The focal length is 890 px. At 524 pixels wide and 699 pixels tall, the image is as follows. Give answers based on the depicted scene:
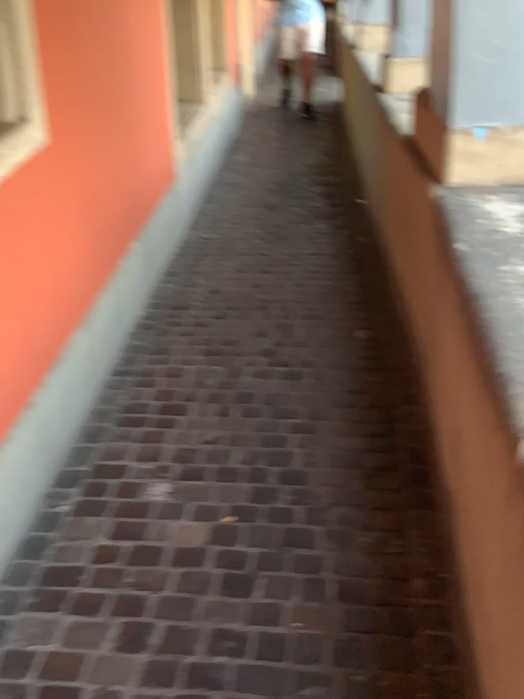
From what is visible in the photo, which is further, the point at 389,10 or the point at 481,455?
the point at 389,10

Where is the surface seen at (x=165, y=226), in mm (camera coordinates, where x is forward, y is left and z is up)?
(4670, 512, 648)

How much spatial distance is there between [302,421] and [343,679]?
109 centimetres

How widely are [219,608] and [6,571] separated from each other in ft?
1.80

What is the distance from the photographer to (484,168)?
9.38 feet

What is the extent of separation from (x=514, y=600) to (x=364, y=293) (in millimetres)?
2586

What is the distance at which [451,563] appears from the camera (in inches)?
81.7

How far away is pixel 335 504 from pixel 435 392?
1.36 feet

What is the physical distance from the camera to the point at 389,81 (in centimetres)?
444

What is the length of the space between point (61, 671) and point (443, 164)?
1.86 meters

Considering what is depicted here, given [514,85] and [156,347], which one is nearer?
[514,85]

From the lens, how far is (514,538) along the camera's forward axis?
138 centimetres

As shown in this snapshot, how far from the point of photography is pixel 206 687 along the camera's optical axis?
187 cm

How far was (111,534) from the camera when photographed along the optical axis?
2352 millimetres

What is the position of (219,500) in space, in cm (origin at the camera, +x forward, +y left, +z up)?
(247, 12, -41)

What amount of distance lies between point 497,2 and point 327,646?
1.92 m

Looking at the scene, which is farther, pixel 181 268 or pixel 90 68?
pixel 181 268

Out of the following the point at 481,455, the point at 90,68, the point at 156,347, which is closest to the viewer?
the point at 481,455

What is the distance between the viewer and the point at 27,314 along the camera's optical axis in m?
2.46

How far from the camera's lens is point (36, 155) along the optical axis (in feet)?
8.27

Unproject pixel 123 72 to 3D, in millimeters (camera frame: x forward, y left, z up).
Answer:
(3604, 571, 1139)

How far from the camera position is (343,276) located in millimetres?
4080

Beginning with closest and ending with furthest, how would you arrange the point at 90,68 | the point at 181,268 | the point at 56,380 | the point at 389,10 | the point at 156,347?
the point at 56,380
the point at 90,68
the point at 156,347
the point at 181,268
the point at 389,10
